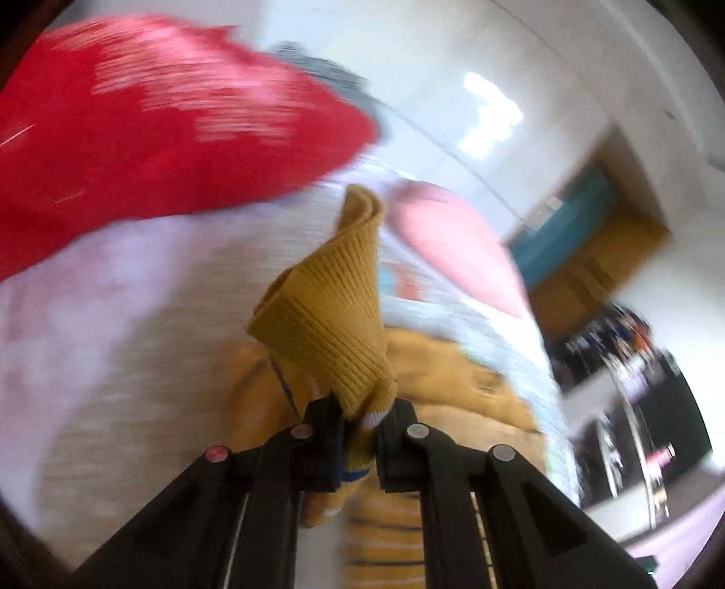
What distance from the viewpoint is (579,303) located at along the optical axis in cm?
223.9

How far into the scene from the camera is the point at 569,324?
2227mm

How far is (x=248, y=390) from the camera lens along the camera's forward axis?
202mm

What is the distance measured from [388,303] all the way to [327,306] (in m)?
0.358

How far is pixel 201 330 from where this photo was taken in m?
0.223

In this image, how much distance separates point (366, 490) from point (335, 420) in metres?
0.182

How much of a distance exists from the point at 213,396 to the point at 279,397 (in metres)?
0.058

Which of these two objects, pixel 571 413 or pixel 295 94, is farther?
pixel 571 413

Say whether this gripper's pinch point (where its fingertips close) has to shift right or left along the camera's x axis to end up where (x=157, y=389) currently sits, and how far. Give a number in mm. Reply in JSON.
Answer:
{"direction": "left", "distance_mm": 154}

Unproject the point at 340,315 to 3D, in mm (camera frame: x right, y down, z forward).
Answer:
(-6, 3, 84)

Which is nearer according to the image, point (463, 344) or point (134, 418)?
point (134, 418)

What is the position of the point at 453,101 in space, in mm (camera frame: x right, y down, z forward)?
(679, -1461, 1540)

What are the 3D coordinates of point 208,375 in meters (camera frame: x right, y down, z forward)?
(-0.125, 0.059, 0.203)

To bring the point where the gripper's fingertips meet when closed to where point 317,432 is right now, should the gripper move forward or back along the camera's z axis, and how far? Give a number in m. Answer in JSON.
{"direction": "back", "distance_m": 0.053}

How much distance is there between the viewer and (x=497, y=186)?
1.851 m

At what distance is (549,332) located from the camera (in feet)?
7.966

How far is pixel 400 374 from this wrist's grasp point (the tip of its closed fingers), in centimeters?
20.9

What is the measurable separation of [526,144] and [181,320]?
233.2 cm

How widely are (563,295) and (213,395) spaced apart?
10.981 feet

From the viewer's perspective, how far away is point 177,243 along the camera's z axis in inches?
10.39

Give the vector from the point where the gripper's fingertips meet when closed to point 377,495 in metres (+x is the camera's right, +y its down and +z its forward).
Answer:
(0.017, 0.138, 0.080)

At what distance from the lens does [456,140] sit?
1.715 meters

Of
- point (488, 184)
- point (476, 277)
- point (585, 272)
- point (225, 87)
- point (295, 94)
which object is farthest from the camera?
point (585, 272)

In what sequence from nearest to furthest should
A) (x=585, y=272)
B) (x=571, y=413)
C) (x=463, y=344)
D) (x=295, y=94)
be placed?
(x=295, y=94) < (x=463, y=344) < (x=571, y=413) < (x=585, y=272)

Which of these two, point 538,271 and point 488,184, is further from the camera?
point 538,271

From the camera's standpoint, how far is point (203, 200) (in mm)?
292

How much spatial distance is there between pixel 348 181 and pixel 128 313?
0.685m
